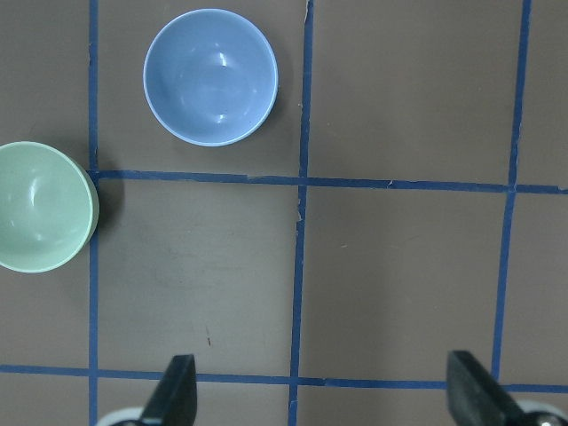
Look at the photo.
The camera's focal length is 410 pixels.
> How far does the spot at pixel column 27, row 150 lie from the point of view of this shot?
43.3 cm
> Measure the blue bowl at column 210, row 76 to the spot at pixel column 480, row 372, straight line.
41.2 cm
> What is the distance between the camera and the spot at pixel column 433, row 19?
46.1 cm
> If you measured straight from the spot at pixel column 27, row 150 to the green bowl at column 41, row 206 with a ruler, what would you get?
7.0 cm
> Please report the distance between the lens and the spot at pixel column 480, row 372.
12.6 cm
> Estimate the distance between the camera and the green bowl at column 41, row 206.
47.1 cm
> the depth at the blue bowl at column 210, row 76?
45.6 cm
